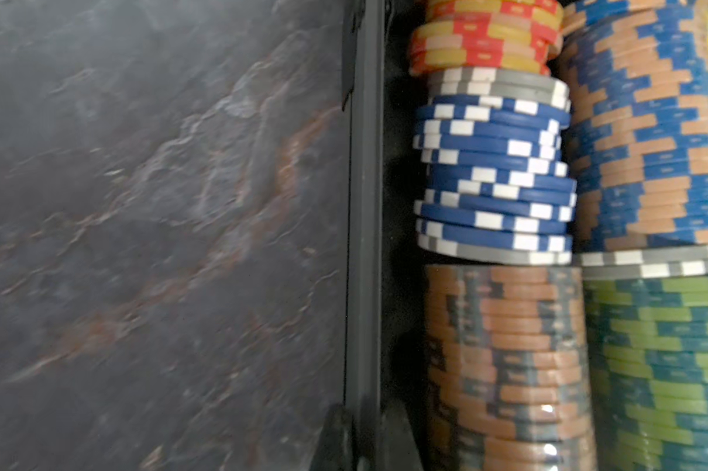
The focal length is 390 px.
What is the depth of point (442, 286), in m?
0.094
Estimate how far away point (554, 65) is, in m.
0.122
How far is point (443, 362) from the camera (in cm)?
9.2
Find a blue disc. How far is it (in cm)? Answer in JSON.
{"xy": [498, 239], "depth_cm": 8.9}
